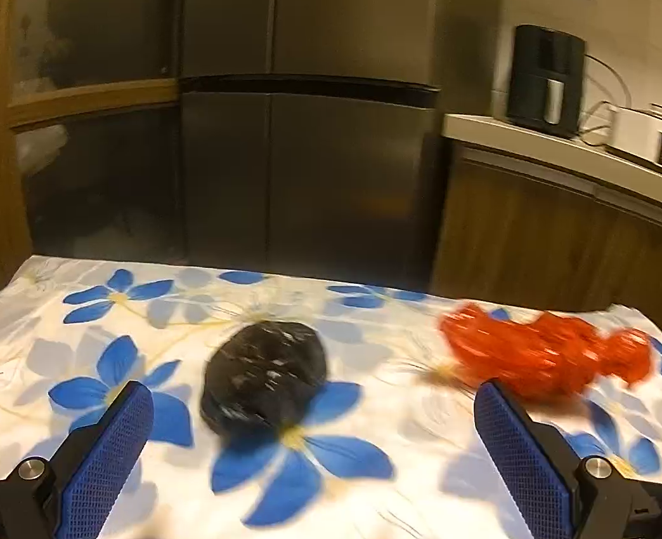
1. What's the depth of the crumpled red plastic bag at x=545, y=353 in this frame (centimeters)?
22.2 cm or so.
2. In three-dimensional space, how far apart are the crumpled black plastic bag at x=264, y=373 and the flowered tablecloth at x=354, y=505 (centimeters)?
It comes to 8.2 cm.
3. Judging from the image, how far is the crumpled red plastic bag at x=545, y=353 from point x=248, y=79 (centimeters)?
Looks like 85.9 cm.
4. which is nearer, point x=227, y=327 or the flowered tablecloth at x=354, y=505
The flowered tablecloth at x=354, y=505 sits closer.
5. depth of point x=248, y=79
Give it in centimeters.
Close to 83.7 cm.
6. camera to the crumpled black plastic bag at x=264, y=373 distance pls
Give it in centimeters.
Looks like 19.3 cm.
